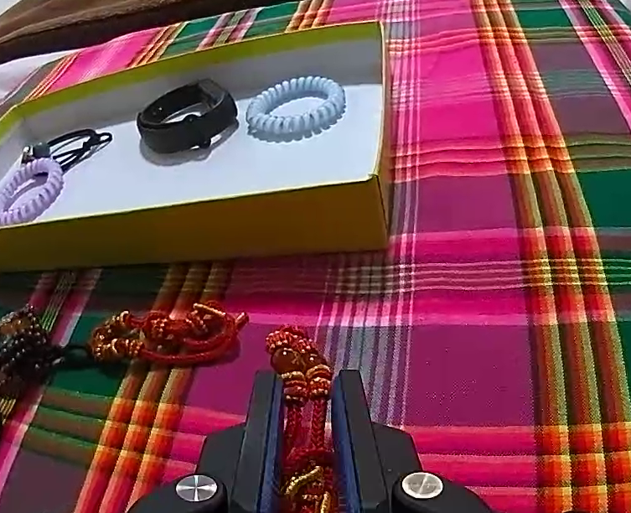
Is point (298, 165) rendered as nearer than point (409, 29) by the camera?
Yes

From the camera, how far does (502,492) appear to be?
123mm

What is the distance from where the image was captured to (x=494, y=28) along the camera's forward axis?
0.980 feet

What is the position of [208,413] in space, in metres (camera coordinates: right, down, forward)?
(-0.035, 0.051, 0.161)

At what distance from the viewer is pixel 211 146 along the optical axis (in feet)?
0.883

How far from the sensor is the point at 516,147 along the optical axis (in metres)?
0.216

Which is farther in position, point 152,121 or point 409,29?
point 409,29

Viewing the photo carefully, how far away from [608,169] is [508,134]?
0.051 m

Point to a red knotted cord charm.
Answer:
[302,433]

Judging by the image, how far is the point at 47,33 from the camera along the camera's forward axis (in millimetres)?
635

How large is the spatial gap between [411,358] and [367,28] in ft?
0.642

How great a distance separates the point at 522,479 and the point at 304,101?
0.739 ft

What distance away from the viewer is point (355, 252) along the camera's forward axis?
196mm

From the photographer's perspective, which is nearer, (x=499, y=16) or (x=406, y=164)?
(x=406, y=164)

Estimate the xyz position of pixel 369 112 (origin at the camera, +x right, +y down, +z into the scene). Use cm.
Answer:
(2.8, -7.4, 26.0)

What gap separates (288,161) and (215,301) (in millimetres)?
83

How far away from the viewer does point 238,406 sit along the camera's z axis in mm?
161

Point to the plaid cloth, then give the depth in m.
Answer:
[558,282], 0.164 m

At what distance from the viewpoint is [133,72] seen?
311 millimetres
